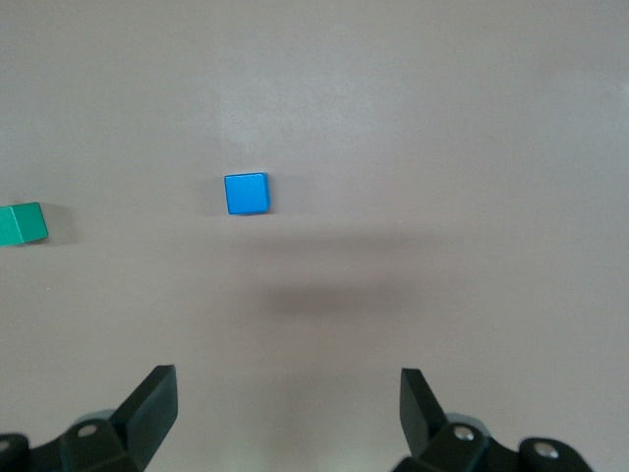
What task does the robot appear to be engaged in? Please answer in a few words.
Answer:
Possibly picking up coloured blocks.
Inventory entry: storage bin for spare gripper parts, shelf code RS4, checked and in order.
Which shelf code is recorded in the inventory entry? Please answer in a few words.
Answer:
Shelf code RS4.
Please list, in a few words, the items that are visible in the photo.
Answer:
Blue block, green block, black gripper fingers, plain surface.
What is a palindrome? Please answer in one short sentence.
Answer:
A palindrome is a word or phrase that reads the same forwards and backwards.
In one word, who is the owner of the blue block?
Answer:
Unknown.
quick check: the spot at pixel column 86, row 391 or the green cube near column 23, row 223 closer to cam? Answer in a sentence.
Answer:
In this photo, of the spot at pixel column 86, row 391 and the green cube near column 23, row 223, the one closer to the camera is the green cube near column 23, row 223.
